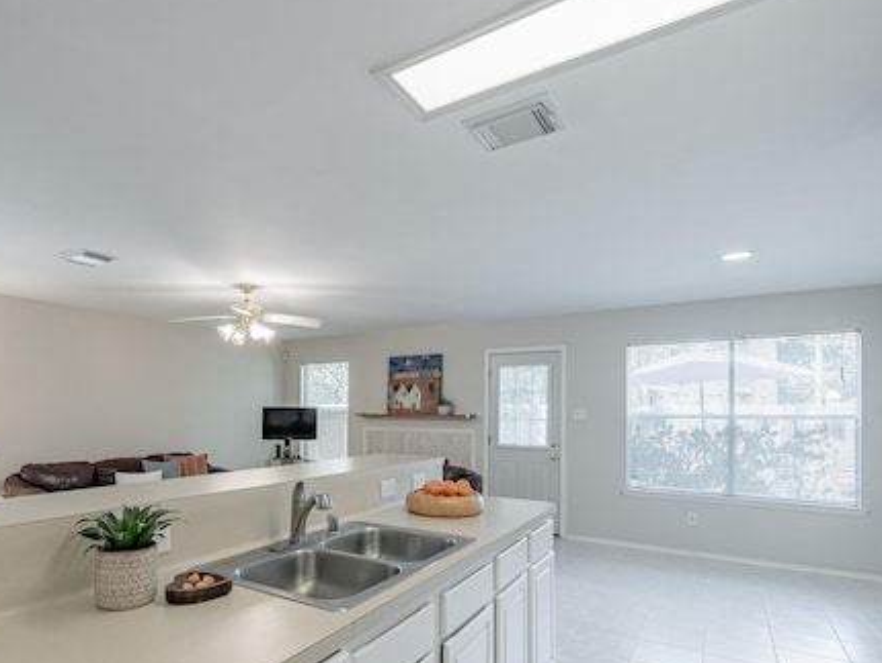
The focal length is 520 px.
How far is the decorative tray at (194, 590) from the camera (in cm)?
133.4
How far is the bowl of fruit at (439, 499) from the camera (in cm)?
235.4
